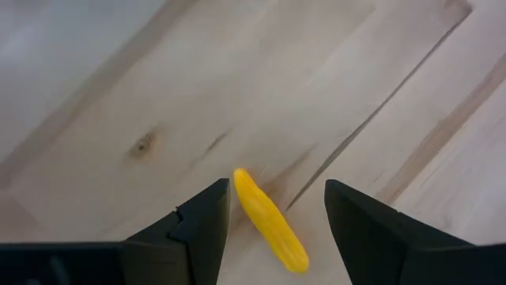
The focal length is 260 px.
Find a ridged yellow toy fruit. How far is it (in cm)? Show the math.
Pixel: (261, 209)
Endpoints: (258, 229), (280, 213)
Span in pixels = sqrt((280 - 258)**2 + (229 - 213)**2) = 27 px
Real span ~ 1.5 cm
Depth = focal length * real span / span in pixels = 260 * 1.5 / 27 = 14.4 cm
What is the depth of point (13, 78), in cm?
13.5
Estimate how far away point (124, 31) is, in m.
0.142
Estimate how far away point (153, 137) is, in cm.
14.2
